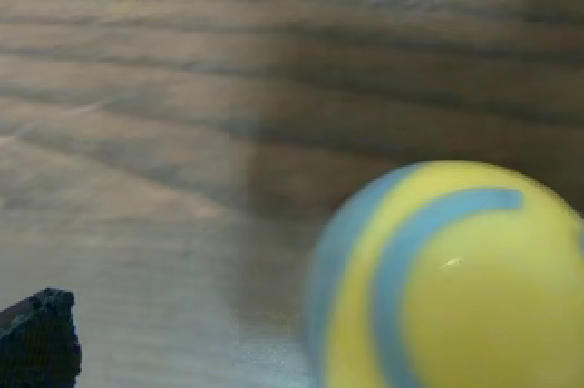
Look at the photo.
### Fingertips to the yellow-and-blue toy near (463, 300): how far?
2.0 cm

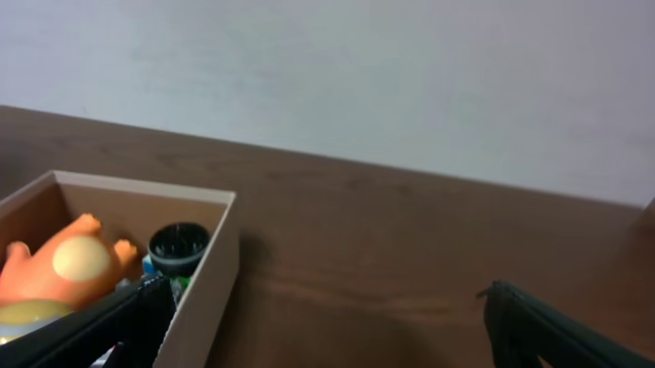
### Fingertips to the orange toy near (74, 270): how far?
26.4 cm

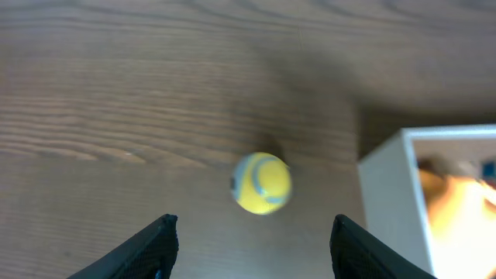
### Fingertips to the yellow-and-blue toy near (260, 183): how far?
12.5 cm

